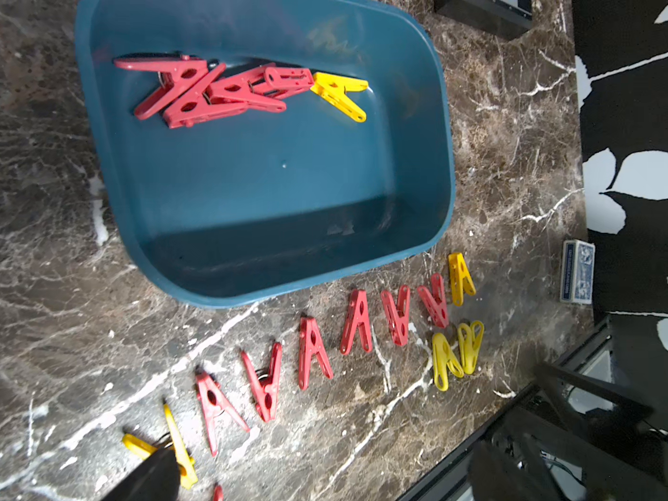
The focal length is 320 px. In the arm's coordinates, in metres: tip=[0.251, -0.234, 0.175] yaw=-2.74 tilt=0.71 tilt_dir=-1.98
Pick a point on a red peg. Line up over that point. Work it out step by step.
Red peg: pixel (310, 336)
Spot straight below the gripper: (202, 352)
Offset right in the image ≈ 0.086 m
Offset up in the image ≈ 0.004 m
Image right, in the arm's axes = (cos(yaw), sin(yaw)) = (cos(-2.74), sin(-2.74)) = (-0.920, -0.391)
Image up, in the arm's axes = (-sin(yaw), cos(yaw)) = (0.391, -0.920)
Move = offset right × image right + offset up × image up = 0.086 × (-0.920, -0.391) + 0.004 × (0.391, -0.920) = (-0.078, -0.037) m
New position = tip + move = (0.251, -0.234) + (-0.078, -0.037) = (0.173, -0.271) m
Length of the move = √((-0.078)² + (-0.037)²) = 0.086 m
Lined up before moving (within 0.02 m)? 0.086 ≥ 0.02, so no
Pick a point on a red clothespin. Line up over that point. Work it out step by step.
Red clothespin: pixel (263, 386)
Spot straight below the gripper: (202, 352)
Offset right in the image ≈ 0.043 m
Offset up in the image ≈ -0.028 m
Image right, in the arm's axes = (cos(yaw), sin(yaw)) = (cos(-2.74), sin(-2.74)) = (-0.920, -0.391)
Image up, in the arm's axes = (-sin(yaw), cos(yaw)) = (0.391, -0.920)
Move = offset right × image right + offset up × image up = 0.043 × (-0.920, -0.391) + (-0.028) × (0.391, -0.920) = (-0.051, 0.009) m
New position = tip + move = (0.251, -0.234) + (-0.051, 0.009) = (0.200, -0.225) m
Length of the move = √((-0.051)² + 0.009²) = 0.052 m
Lined up before moving (within 0.02 m)? 0.052 ≥ 0.02, so no
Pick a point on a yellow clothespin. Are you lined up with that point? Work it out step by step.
Yellow clothespin: pixel (329, 86)
Spot straight below the gripper: (202, 352)
Offset right in the image ≈ 0.096 m
Offset up in the image ≈ 0.196 m
Image right, in the arm's axes = (cos(yaw), sin(yaw)) = (cos(-2.74), sin(-2.74)) = (-0.920, -0.391)
Image up, in the arm's axes = (-sin(yaw), cos(yaw)) = (0.391, -0.920)
Move = offset right × image right + offset up × image up = 0.096 × (-0.920, -0.391) + 0.196 × (0.391, -0.920) = (-0.012, -0.218) m
New position = tip + move = (0.251, -0.234) + (-0.012, -0.218) = (0.239, -0.452) m
Length of the move = √((-0.012)² + (-0.218)²) = 0.218 m
Lined up (within 0.02 m)? 0.218 ≥ 0.02, so no
